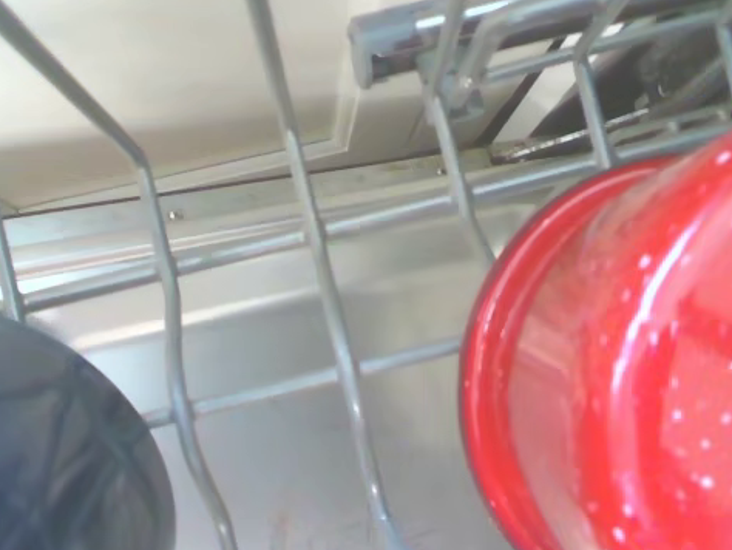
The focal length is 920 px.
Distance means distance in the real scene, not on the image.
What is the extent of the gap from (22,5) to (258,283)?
0.610 ft

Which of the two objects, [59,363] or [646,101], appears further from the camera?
[646,101]

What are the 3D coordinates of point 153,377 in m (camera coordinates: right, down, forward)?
(-0.109, 0.053, 0.474)

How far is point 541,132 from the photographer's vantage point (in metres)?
0.622

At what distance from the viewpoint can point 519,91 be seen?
61.2cm

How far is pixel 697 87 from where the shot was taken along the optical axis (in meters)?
0.471

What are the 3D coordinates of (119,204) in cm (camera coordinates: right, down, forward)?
(-12.7, -3.6, 48.1)

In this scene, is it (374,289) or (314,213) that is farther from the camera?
(374,289)

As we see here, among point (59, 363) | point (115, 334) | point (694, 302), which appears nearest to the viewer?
point (694, 302)

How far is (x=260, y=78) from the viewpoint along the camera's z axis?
0.504 meters

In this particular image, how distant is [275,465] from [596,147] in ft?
1.089

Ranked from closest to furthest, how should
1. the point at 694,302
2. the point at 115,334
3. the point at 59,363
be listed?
1. the point at 694,302
2. the point at 59,363
3. the point at 115,334

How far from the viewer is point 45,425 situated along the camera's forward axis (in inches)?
5.87

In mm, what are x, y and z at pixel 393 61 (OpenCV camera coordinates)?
(7, -55, 241)

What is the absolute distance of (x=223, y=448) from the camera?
487 mm

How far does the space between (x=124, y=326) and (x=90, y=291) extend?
0.919ft

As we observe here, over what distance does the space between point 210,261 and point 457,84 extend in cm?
7.0

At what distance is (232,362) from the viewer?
1.625ft

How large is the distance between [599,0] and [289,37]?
280 mm

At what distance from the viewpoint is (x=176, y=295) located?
19.5 cm

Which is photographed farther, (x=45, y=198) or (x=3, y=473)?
(x=45, y=198)

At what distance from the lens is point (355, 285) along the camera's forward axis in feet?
1.683

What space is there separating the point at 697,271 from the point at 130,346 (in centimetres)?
40.5
